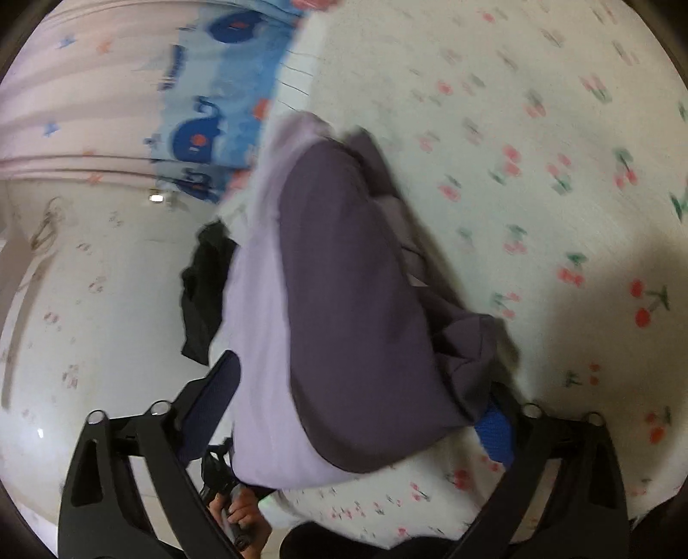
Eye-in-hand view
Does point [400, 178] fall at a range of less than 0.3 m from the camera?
Yes.

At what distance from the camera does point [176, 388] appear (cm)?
Looks like 97.3 cm.

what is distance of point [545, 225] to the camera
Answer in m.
I'd say 0.087 m.

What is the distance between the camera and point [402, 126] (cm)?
About 17.8 cm.

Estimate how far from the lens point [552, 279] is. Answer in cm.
8.4 cm from the camera.

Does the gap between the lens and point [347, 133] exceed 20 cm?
Yes.

